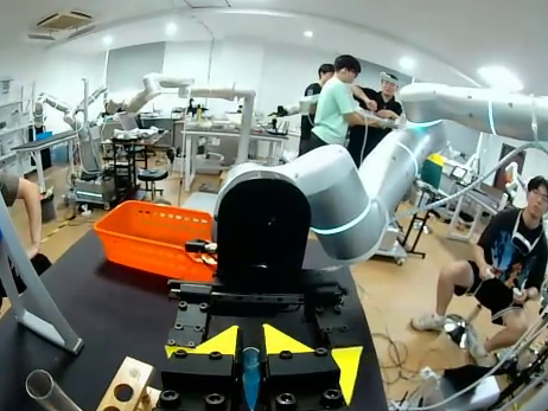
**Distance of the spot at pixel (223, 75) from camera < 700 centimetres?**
yep

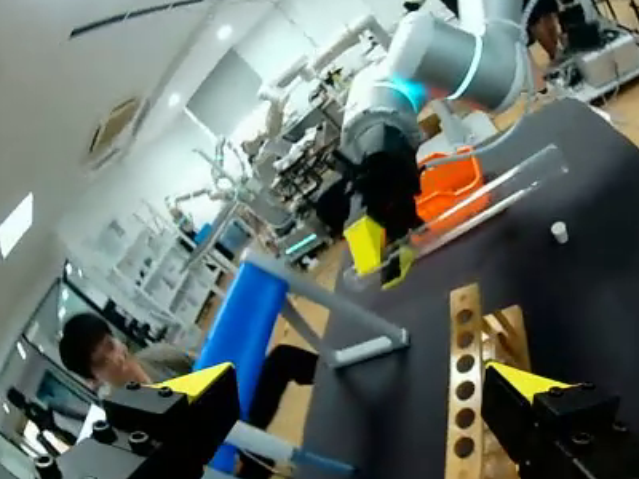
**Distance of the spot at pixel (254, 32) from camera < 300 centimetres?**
nope

